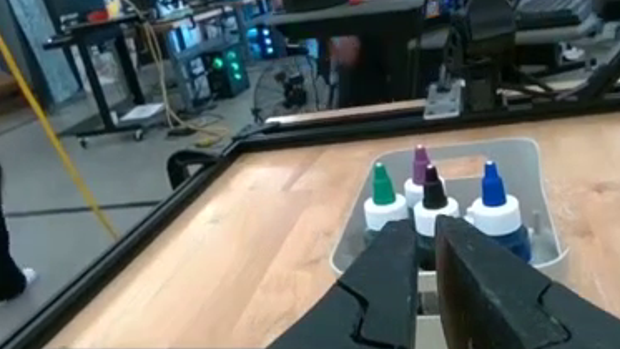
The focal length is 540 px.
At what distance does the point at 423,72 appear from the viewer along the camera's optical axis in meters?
1.150

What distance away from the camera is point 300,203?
24.72 inches

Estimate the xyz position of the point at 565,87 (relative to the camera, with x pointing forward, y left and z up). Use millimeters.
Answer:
(749, -376, 128)

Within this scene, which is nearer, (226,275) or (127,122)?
(226,275)

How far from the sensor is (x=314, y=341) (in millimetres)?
61

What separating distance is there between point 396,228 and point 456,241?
0.042 feet

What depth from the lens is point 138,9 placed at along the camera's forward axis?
4.601 metres

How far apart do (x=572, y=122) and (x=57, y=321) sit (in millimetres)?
621

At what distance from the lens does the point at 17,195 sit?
3790 millimetres

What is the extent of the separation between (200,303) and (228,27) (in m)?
5.117

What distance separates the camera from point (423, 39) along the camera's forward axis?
1126 millimetres

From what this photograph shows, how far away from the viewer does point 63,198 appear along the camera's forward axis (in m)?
3.554

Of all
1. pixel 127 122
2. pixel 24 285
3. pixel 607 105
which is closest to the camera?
pixel 607 105

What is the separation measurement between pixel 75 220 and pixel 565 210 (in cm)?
306.4

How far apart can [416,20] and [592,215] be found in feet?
2.383

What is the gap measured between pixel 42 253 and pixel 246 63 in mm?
2995

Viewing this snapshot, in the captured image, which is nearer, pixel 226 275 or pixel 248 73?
pixel 226 275

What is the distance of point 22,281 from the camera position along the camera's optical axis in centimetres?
242.8

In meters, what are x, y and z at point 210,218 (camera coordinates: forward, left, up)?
(0.651, 0.114, -0.050)

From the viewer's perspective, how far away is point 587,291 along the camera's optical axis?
0.370 meters

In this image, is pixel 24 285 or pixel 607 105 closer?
pixel 607 105

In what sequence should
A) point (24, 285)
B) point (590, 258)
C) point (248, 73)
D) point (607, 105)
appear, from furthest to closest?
point (248, 73)
point (24, 285)
point (607, 105)
point (590, 258)

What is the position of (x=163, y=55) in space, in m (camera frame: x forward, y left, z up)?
(5.090, 1.339, 1.106)
